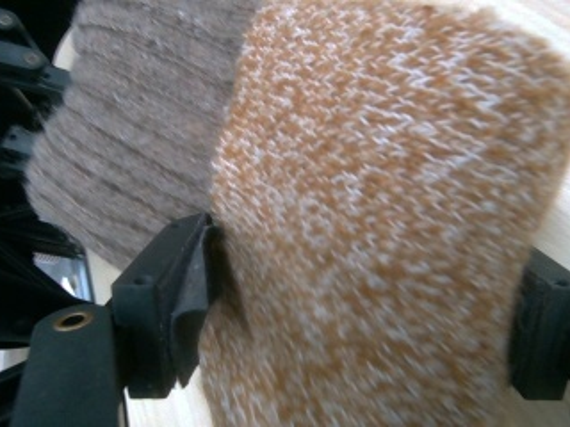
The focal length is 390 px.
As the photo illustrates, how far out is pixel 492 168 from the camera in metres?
0.064

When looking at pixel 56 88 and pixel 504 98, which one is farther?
pixel 56 88

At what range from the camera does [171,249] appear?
0.083 meters

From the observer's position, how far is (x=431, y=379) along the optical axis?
69 millimetres

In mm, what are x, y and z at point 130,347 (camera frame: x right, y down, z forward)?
(-27, 24, 69)

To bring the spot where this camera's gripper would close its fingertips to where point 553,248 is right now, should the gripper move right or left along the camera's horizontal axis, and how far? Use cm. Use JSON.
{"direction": "right", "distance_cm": 5.5}

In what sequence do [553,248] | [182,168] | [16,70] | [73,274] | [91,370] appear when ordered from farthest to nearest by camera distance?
[73,274], [16,70], [182,168], [553,248], [91,370]

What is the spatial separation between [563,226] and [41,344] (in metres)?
0.114

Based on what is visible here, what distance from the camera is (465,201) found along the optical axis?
65mm

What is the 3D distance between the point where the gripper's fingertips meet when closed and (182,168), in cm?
5.4

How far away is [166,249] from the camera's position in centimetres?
8.3

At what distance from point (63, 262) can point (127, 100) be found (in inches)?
47.86

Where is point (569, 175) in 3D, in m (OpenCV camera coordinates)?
(0.072, -0.010, 0.096)

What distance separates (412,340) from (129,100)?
133 mm

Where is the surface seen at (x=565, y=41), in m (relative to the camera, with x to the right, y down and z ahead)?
(0.078, -0.048, 0.105)

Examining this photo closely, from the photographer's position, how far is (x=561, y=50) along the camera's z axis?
0.345 feet

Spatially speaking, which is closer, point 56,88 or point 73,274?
point 56,88

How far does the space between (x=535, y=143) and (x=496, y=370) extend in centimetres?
4.1

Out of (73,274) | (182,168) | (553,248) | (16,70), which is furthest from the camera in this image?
(73,274)

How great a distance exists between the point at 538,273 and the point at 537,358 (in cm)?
1.5

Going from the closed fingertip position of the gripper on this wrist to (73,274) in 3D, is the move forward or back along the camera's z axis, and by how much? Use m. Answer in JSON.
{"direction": "forward", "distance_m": 1.122}

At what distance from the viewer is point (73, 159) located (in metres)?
0.154

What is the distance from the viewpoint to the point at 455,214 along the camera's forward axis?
6.6 cm

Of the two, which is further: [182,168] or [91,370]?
[182,168]

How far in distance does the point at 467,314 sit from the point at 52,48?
376mm

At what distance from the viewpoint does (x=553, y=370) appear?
0.067 m

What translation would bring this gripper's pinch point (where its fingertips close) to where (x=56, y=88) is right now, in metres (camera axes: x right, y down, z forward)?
(-0.119, -0.066, 0.071)
